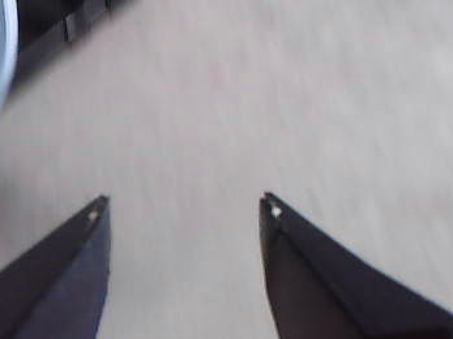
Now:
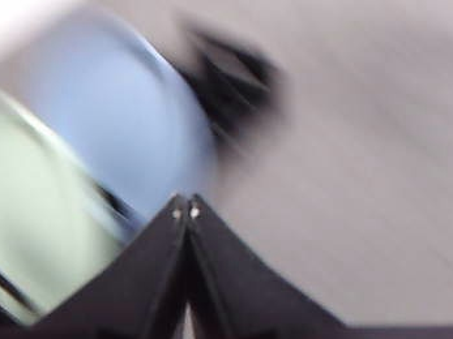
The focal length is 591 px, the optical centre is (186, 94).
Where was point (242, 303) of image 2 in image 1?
on the gripper
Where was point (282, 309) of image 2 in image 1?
on the gripper
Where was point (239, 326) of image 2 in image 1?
on the gripper
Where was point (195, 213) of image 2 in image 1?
on the gripper
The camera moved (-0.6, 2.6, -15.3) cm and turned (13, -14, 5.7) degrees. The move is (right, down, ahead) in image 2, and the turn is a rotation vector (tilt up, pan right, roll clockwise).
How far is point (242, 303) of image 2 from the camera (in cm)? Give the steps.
Same point in image 1: it moves with the camera, so can't triangulate
Estimated depth ≈ 8.4 cm
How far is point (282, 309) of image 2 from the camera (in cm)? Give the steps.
Same point in image 1: it moves with the camera, so can't triangulate
Estimated depth ≈ 8.3 cm
